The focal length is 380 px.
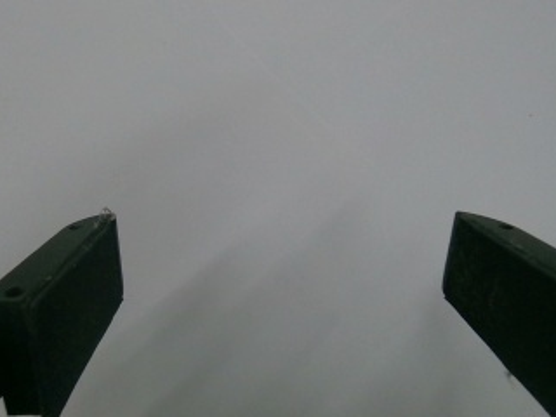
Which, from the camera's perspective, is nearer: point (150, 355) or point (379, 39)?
point (150, 355)

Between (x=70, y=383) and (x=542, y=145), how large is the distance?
0.189 m

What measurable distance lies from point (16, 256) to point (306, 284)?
0.362 feet

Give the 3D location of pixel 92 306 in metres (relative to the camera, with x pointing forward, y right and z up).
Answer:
(0.076, -0.039, -0.021)

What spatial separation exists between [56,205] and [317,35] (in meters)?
0.149

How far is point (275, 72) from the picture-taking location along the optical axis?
183 millimetres

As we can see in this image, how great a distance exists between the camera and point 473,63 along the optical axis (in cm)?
18.9

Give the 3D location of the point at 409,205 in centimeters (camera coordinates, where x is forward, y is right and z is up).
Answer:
(15.2, 5.0, 0.1)

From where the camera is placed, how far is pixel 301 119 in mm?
170

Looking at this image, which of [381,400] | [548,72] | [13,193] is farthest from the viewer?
[548,72]

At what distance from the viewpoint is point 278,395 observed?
118 mm

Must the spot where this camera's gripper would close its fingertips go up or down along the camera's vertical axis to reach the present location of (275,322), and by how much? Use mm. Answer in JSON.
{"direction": "down", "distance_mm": 31}

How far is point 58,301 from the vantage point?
0.210 ft

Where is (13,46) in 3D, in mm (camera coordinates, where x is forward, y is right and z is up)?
(187, -141, 87)

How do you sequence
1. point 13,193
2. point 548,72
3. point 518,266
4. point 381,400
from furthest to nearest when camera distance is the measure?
point 548,72, point 13,193, point 381,400, point 518,266

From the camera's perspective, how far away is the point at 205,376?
0.119 metres

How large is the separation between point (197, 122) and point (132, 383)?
4.26 inches

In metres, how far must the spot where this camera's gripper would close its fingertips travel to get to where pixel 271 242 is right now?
0.028

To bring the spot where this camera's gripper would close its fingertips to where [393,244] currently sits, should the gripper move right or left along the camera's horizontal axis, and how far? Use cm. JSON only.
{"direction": "right", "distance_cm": 4.4}

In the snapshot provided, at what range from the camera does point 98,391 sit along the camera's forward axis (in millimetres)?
114

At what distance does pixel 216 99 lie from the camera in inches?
6.85

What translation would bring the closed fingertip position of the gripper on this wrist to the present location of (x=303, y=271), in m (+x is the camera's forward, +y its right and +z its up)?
(0.023, 0.010, -0.015)

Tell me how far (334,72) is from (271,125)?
4.4cm

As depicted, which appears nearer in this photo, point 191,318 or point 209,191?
point 191,318

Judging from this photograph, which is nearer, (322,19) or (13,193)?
(13,193)

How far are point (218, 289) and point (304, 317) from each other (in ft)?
0.104

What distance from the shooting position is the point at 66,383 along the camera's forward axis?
0.067 metres
